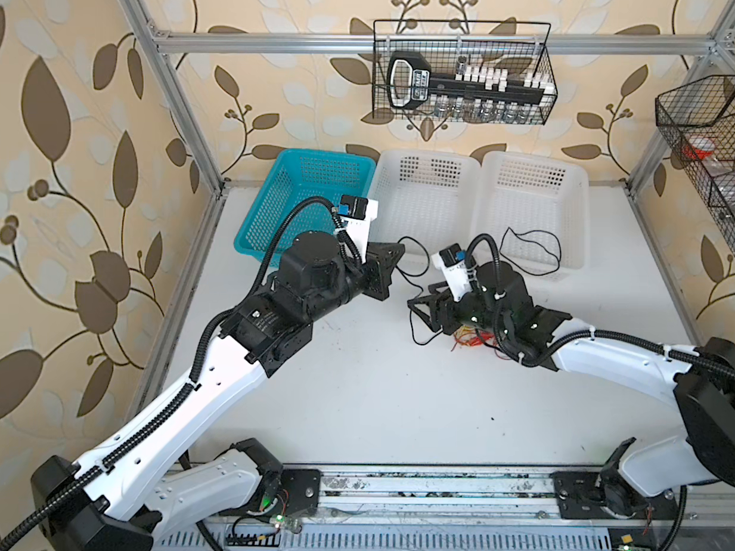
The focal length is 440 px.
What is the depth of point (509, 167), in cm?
115.9
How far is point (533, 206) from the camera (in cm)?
118.1
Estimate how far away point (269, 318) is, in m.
0.51
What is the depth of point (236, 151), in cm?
119.0
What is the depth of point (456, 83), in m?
0.84
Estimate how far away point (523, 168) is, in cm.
115.9
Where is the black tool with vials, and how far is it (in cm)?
(479, 92), 83.8 cm
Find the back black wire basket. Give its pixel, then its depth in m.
(424, 70), 0.834 m
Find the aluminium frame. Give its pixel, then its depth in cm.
(179, 93), 102.8 cm
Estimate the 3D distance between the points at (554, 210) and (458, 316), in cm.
55.7
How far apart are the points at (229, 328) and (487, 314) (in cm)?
36.9
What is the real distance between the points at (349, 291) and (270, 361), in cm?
13.8
